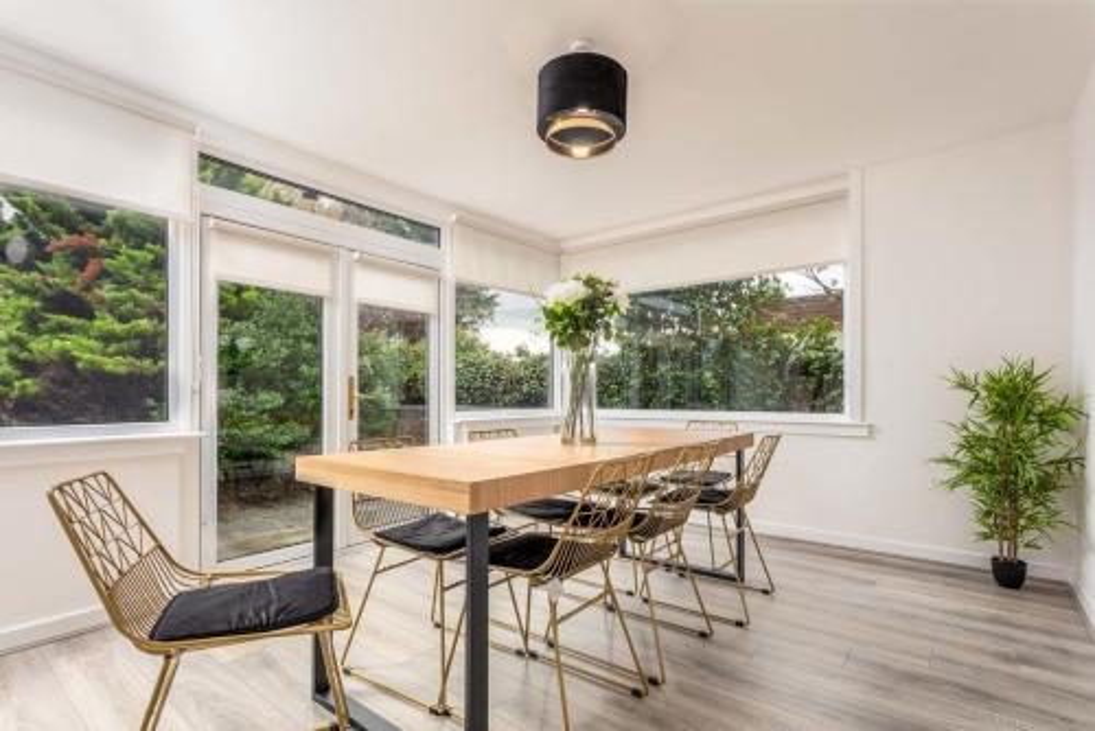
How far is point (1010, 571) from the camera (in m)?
3.146
